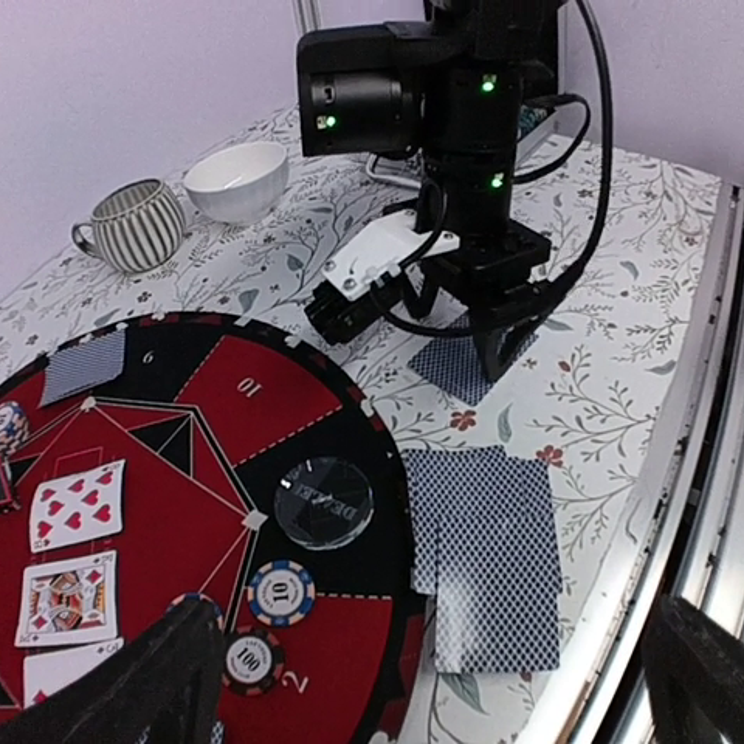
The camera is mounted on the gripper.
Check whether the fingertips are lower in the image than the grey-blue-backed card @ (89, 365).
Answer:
yes
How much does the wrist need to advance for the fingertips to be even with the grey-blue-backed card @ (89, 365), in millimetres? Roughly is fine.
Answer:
302
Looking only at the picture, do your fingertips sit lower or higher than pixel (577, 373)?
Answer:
lower
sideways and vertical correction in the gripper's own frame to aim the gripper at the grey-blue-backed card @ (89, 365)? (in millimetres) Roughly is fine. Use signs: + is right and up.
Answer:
[-306, -87]
